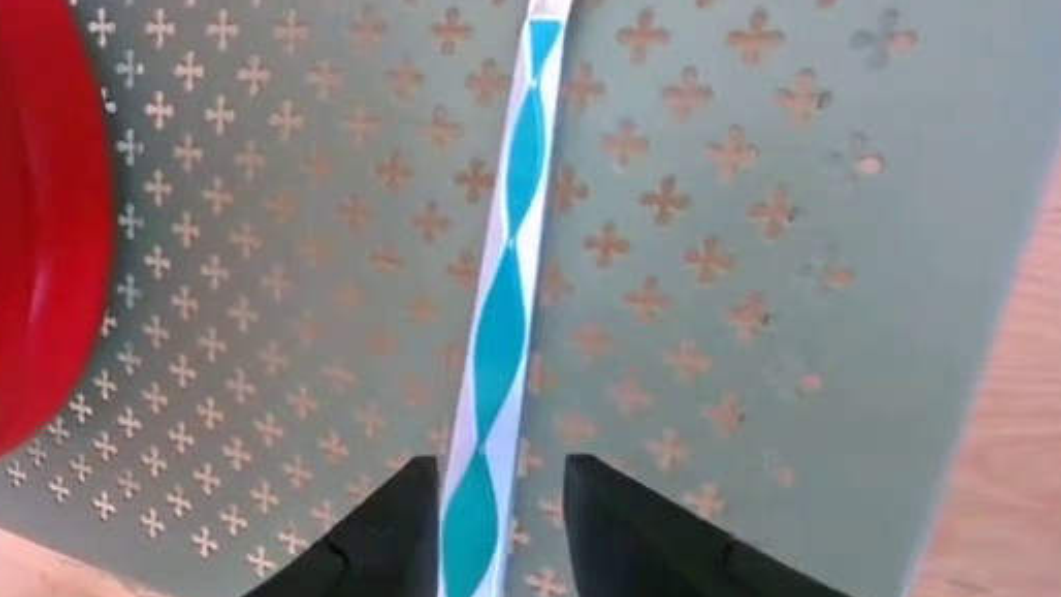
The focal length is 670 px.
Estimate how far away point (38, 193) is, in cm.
11.4
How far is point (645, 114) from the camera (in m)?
0.101
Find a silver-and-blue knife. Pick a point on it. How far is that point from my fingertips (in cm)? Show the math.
Where the fingertips would meet: pixel (498, 481), depth ≈ 10.9 cm
Silver-and-blue knife: pixel (504, 302), depth ≈ 11.5 cm
Forward = object depth − fingertip depth = 11.5 − 10.9 = 0.6 cm
Right of the fingertips ≈ 0.2 cm
Down from the fingertips ≈ -3.0 cm
Straight-line distance = √(forward² + right² + down²) = √(0.6² + 0.2² + (-3.0)²) = 3.1 cm
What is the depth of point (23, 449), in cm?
17.3
